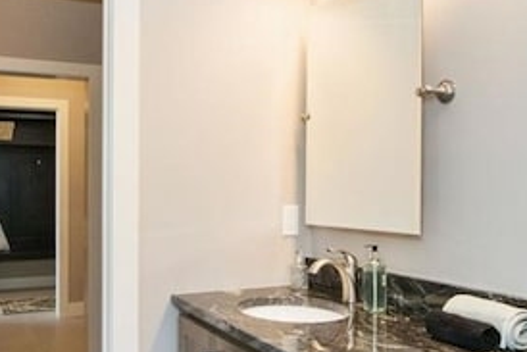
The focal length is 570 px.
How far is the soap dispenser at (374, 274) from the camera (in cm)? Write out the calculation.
Opposite edges: (374, 244), (374, 313)
Actual span ≈ 22.5 cm
Apparent span = 313 - 244 = 69 px
Depth = focal length × actual span / apparent span = 570 × 22.5 / 69 = 185.9 cm
